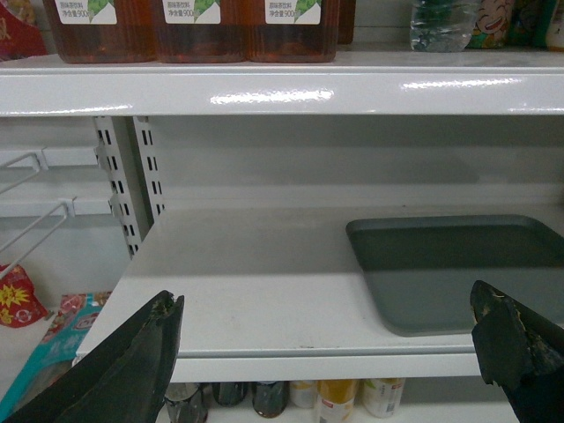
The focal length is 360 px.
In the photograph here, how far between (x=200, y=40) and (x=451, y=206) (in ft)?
1.928

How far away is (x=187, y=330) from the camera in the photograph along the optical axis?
0.425 meters

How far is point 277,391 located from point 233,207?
0.339m

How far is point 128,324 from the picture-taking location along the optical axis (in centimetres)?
8.1

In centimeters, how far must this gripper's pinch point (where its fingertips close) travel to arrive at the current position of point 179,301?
4.4

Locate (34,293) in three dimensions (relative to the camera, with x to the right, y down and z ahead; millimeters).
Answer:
(-532, 156, 738)

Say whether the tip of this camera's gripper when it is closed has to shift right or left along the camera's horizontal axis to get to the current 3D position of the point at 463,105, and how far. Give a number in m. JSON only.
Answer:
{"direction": "right", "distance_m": 0.119}

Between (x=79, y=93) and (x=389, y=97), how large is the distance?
0.220 metres

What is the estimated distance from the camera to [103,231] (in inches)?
27.49

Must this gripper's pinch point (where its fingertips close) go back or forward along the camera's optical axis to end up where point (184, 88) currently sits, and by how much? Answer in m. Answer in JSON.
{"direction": "forward", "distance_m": 0.153}

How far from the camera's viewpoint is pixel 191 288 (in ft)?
1.619

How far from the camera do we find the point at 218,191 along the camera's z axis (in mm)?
677

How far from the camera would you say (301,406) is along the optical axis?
2.084 ft

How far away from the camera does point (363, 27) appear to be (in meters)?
0.538

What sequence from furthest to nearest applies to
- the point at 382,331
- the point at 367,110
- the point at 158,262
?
the point at 158,262
the point at 382,331
the point at 367,110

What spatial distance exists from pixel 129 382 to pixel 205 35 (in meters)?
0.251

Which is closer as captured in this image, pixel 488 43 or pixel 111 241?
pixel 488 43

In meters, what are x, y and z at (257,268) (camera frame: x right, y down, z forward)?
(-0.049, 0.073, 0.532)

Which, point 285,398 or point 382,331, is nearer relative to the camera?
point 382,331

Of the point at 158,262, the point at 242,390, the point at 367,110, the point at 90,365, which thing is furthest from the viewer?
the point at 242,390

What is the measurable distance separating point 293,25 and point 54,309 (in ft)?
2.592

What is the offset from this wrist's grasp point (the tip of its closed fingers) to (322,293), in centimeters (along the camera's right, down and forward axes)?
(3.5, 7.8, 38.0)

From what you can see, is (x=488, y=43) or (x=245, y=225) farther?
(x=245, y=225)

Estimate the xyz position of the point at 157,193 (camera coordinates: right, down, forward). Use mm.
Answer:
(-250, -48, 669)

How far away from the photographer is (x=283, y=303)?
46.4cm

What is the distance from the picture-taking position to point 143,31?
26.7 centimetres

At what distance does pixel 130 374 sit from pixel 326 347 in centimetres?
35.3
